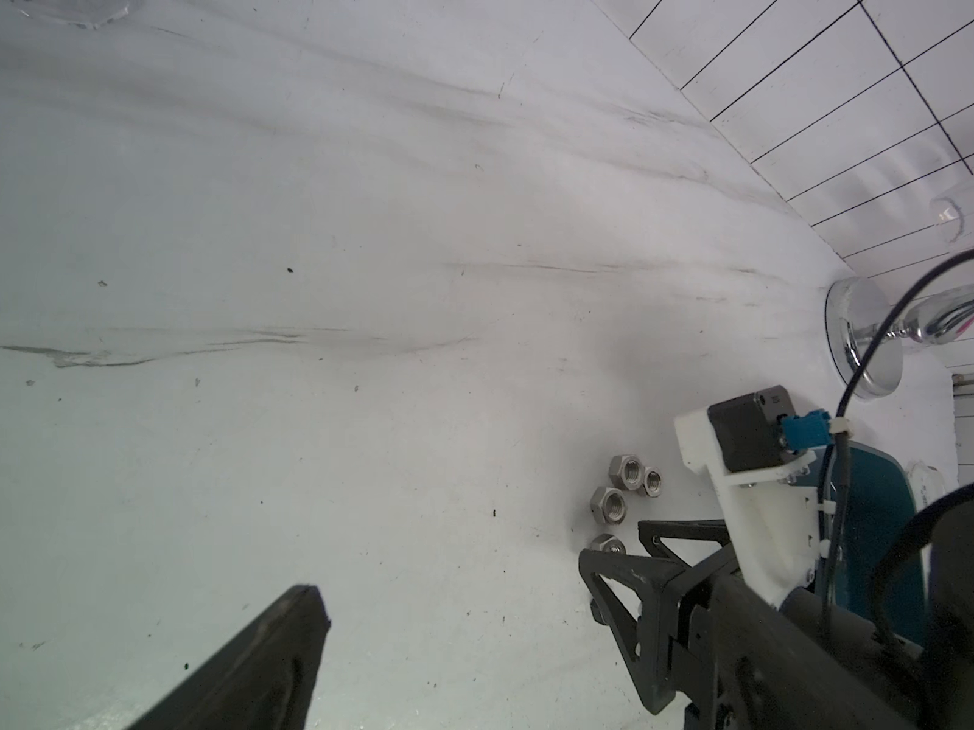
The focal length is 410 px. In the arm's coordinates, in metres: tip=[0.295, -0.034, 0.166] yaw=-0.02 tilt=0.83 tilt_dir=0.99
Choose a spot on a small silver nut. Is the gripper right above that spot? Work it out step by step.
Small silver nut: pixel (609, 508)
Going straight down, the gripper lands at: (358, 517)
Gap right in the picture ≈ 0.175 m
Gap up in the picture ≈ -0.004 m
Picture right, in the arm's axes = (cos(yaw), sin(yaw)) = (cos(-0.02), sin(-0.02)) = (1.000, -0.020)
Picture up, in the arm's axes = (-sin(yaw), cos(yaw)) = (0.020, 1.000)
Move = gap right × picture right + gap up × picture up = 0.175 × (1.000, -0.020) + (-0.004) × (0.020, 1.000) = (0.175, -0.007) m
Target = tip + move = (0.295, -0.034) + (0.175, -0.007) = (0.470, -0.041) m
Length of the move = √(0.175² + (-0.007)²) = 0.175 m
Lined up (within 0.02 m)? 0.175 ≥ 0.02, so no
